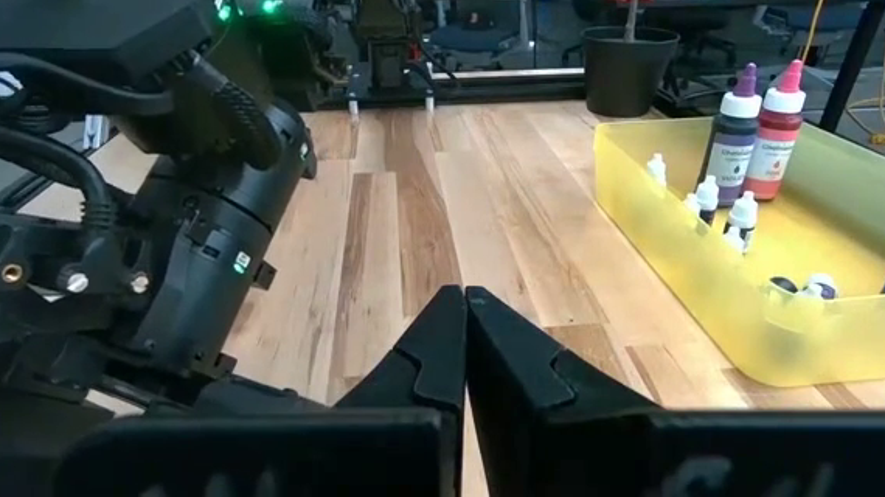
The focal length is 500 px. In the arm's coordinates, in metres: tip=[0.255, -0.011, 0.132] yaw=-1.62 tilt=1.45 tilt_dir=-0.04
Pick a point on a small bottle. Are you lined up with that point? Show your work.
Small bottle: pixel (744, 208)
Where the gripper would land if lowered straight down: below the image
Offset right in the image ≈ 0.223 m
Offset up in the image ≈ 0.241 m
Image right, in the arm's axes = (cos(yaw), sin(yaw)) = (cos(-1.62), sin(-1.62)) = (-0.049, -0.999)
Image up, in the arm's axes = (-sin(yaw), cos(yaw)) = (0.999, -0.049)
Move = offset right × image right + offset up × image up = 0.223 × (-0.049, -0.999) + 0.241 × (0.999, -0.049) = (0.230, -0.235) m
New position = tip + move = (0.255, -0.011) + (0.230, -0.235) = (0.485, -0.246) m
Length of the move = √(0.230² + (-0.235)²) = 0.329 m
Lined up (within 0.02 m)? 0.329 ≥ 0.02, so no
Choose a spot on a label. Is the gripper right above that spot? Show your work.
Label: pixel (772, 149)
Where the gripper would land if lowered straight down: below the image
Offset right in the image ≈ 0.289 m
Offset up in the image ≈ 0.320 m
Image right, in the arm's axes = (cos(yaw), sin(yaw)) = (cos(-1.62), sin(-1.62)) = (-0.049, -0.999)
Image up, in the arm's axes = (-sin(yaw), cos(yaw)) = (0.999, -0.049)
Move = offset right × image right + offset up × image up = 0.289 × (-0.049, -0.999) + 0.320 × (0.999, -0.049) = (0.306, -0.304) m
New position = tip + move = (0.255, -0.011) + (0.306, -0.304) = (0.561, -0.315) m
Length of the move = √(0.306² + (-0.304)²) = 0.431 m
Lined up (within 0.02 m)? 0.431 ≥ 0.02, so no
